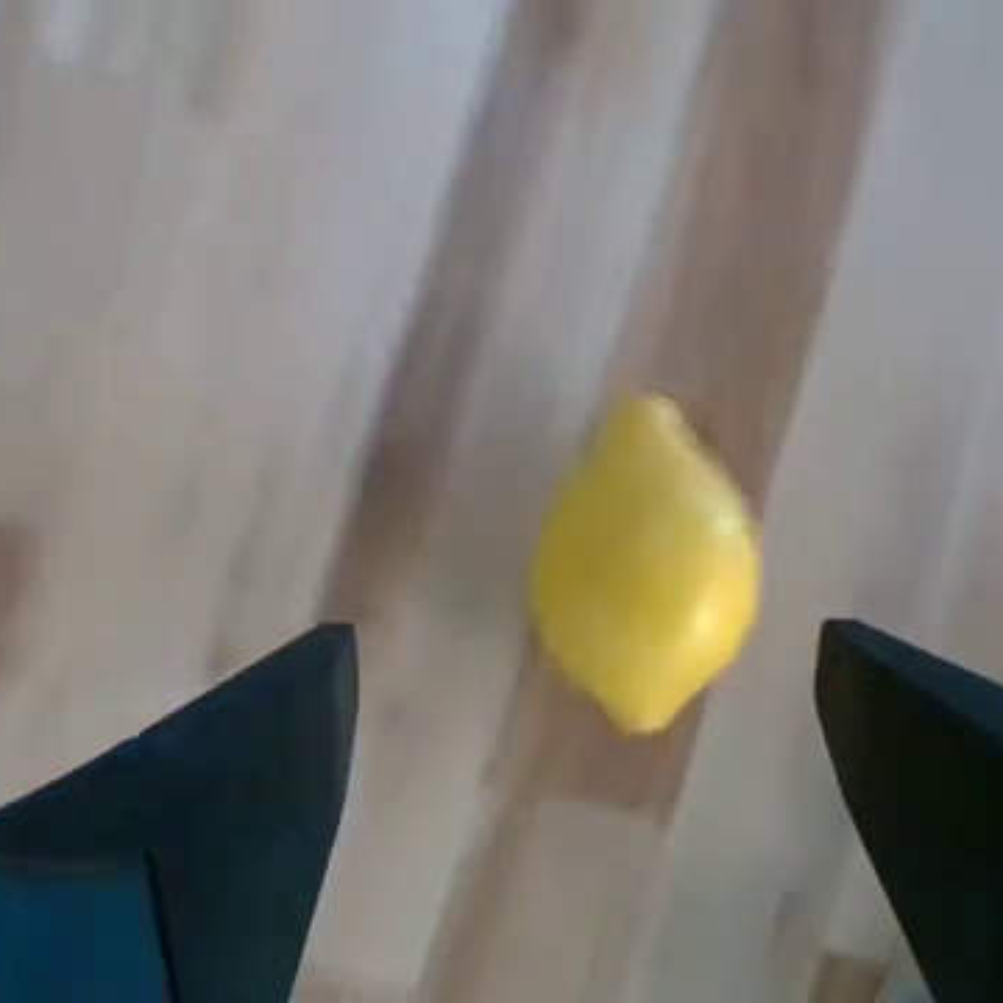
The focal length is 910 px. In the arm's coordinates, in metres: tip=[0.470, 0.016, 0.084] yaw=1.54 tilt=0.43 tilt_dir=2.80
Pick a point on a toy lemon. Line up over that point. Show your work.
Toy lemon: pixel (644, 566)
Spot straight below the gripper: (495, 609)
Offset right in the image ≈ 0.023 m
Offset up in the image ≈ 0.010 m
Image right, in the arm's axes = (cos(yaw), sin(yaw)) = (cos(1.54), sin(1.54)) = (0.031, 1.000)
Image up, in the arm's axes = (-sin(yaw), cos(yaw)) = (-1.000, 0.031)
Move = offset right × image right + offset up × image up = 0.023 × (0.031, 1.000) + 0.010 × (-1.000, 0.031) = (-0.009, 0.023) m
Goal = tip + move = (0.470, 0.016) + (-0.009, 0.023) = (0.461, 0.039) m
Length of the move = √((-0.009)² + 0.023²) = 0.025 m
Lined up before moving (within 0.02 m)? 0.025 ≥ 0.02, so no
